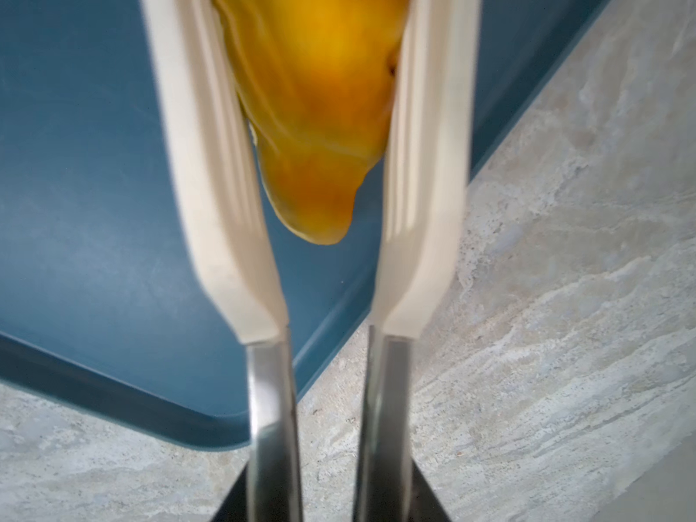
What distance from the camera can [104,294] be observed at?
0.11 m

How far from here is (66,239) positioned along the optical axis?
0.10 m

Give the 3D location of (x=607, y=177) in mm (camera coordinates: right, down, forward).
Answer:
(122, -36, 153)

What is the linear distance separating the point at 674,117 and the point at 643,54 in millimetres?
34

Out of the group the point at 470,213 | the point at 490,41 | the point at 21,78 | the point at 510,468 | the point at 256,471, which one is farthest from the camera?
the point at 510,468

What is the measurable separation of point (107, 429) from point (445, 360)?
0.592 ft

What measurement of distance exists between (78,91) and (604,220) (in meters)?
0.23

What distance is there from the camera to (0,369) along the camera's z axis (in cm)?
10.1

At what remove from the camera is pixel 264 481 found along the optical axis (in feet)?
0.19

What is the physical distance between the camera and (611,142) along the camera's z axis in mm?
147

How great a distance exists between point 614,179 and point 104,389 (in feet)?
0.83

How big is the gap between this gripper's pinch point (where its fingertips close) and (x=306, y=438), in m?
0.08

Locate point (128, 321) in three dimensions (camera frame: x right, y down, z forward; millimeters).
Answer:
(-94, 24, 116)

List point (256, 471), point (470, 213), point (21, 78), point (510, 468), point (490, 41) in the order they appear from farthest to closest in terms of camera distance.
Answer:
point (510, 468), point (470, 213), point (490, 41), point (21, 78), point (256, 471)

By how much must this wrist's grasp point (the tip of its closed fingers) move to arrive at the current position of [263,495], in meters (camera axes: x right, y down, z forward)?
(-0.008, -0.011, -0.034)

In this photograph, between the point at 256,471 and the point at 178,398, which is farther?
the point at 178,398

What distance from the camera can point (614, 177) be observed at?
15.4 centimetres

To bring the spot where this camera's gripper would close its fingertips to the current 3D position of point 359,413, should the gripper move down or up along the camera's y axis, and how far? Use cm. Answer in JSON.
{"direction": "down", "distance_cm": 2.6}

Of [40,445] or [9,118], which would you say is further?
[40,445]

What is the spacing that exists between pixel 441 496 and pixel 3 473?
0.854ft

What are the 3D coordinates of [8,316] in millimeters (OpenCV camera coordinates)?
(-137, 21, 105)

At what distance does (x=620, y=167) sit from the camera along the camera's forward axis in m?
0.15

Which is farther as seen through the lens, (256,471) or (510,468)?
(510,468)

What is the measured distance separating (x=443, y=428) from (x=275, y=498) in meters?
0.16

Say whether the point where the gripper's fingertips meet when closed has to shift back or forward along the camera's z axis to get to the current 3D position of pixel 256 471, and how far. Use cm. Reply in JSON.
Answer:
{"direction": "back", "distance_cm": 3.2}

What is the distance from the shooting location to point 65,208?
0.10 m

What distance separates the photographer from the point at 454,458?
194 mm
